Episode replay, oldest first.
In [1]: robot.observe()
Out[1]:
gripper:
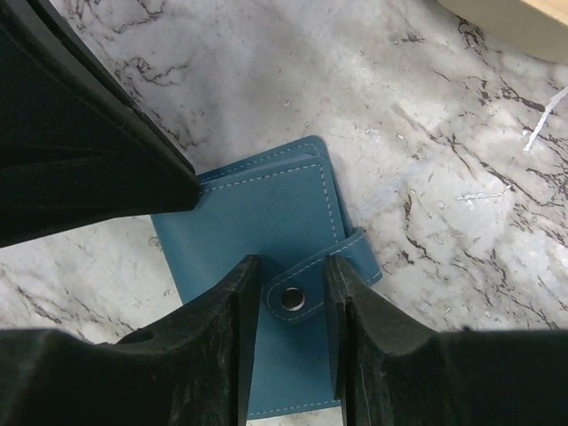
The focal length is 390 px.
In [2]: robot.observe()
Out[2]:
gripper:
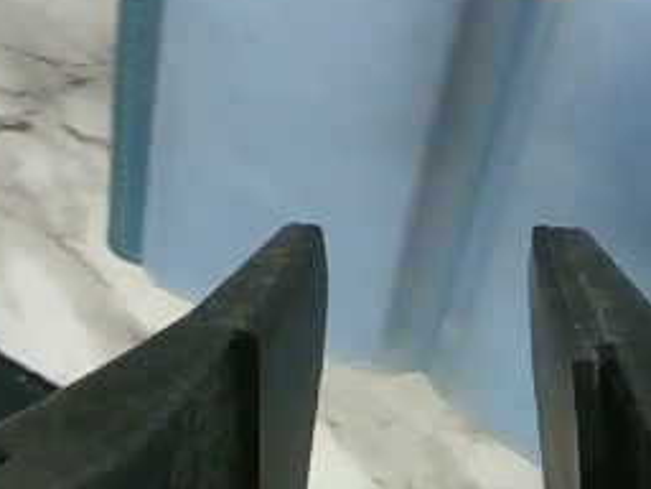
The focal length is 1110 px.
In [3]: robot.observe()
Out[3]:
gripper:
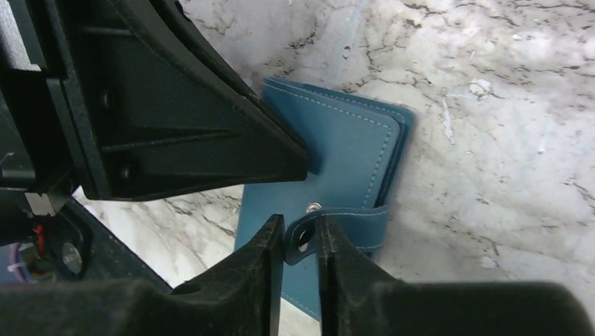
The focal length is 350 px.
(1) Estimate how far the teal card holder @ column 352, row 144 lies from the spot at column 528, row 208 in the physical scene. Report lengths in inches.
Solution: 3.0 inches
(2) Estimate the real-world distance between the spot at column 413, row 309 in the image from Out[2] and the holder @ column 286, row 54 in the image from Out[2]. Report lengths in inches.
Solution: 2.1 inches
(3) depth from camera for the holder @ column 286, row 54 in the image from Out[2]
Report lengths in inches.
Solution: 7.7 inches
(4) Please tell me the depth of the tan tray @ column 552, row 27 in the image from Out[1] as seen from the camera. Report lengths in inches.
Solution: 3.8 inches
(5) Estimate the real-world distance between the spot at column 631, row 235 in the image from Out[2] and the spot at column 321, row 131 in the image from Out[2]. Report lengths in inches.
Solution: 2.3 inches
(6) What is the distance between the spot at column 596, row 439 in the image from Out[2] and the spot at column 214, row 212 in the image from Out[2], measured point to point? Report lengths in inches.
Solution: 5.2 inches
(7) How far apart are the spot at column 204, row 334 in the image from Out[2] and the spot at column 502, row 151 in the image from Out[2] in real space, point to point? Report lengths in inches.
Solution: 3.6 inches
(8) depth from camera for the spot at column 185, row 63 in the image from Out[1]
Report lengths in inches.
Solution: 6.5 inches
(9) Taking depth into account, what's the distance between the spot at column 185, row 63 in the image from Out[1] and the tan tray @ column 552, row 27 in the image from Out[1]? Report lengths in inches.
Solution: 5.2 inches
